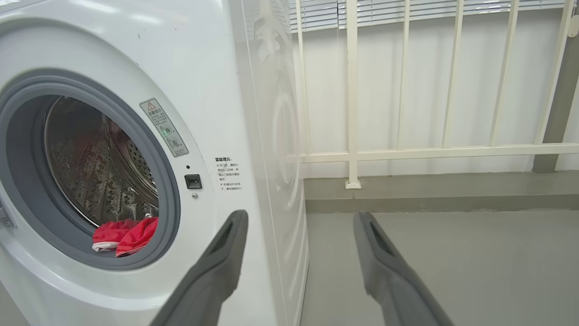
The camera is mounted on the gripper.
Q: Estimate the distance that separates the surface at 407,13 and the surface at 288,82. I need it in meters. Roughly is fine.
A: 0.70
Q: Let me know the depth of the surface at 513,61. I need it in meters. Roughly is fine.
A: 1.00
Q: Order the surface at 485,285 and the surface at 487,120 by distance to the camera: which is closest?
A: surface at 485,285
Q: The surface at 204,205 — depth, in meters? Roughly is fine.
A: 0.38
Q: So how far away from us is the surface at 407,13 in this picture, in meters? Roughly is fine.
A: 0.96
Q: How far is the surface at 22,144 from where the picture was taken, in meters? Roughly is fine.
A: 0.42
